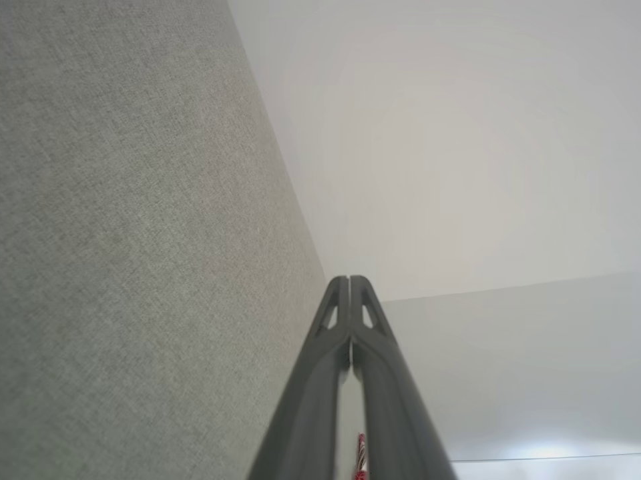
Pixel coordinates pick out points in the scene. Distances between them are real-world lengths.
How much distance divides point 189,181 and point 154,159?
0.028 m

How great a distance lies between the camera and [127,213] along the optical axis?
171mm

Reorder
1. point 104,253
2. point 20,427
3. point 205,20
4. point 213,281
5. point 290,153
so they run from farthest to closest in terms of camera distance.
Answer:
point 290,153
point 205,20
point 213,281
point 104,253
point 20,427

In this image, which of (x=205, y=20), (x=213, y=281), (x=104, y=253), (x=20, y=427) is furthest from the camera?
(x=205, y=20)

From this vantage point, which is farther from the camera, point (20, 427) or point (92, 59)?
point (92, 59)

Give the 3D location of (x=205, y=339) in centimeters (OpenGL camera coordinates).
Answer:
(-7.1, -6.2, -21.3)

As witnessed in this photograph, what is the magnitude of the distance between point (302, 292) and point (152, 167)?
0.716ft

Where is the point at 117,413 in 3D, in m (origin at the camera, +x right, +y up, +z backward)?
(-0.092, -0.079, -0.156)

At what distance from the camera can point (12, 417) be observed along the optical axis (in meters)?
0.120

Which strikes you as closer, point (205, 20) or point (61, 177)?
point (61, 177)

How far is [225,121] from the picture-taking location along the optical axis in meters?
0.271

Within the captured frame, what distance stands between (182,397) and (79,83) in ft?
0.550

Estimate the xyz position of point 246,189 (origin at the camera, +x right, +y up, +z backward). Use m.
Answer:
(-0.063, 0.044, -0.286)

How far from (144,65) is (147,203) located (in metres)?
0.084

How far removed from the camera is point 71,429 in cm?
13.8

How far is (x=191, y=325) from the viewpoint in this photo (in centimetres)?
20.2

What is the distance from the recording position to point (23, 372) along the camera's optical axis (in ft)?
0.409

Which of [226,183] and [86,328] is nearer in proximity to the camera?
[86,328]

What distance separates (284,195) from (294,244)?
58mm

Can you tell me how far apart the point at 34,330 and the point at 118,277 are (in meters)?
0.039

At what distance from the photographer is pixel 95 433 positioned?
146mm

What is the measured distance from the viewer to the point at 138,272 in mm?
173

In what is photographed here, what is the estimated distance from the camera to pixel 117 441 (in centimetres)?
15.5
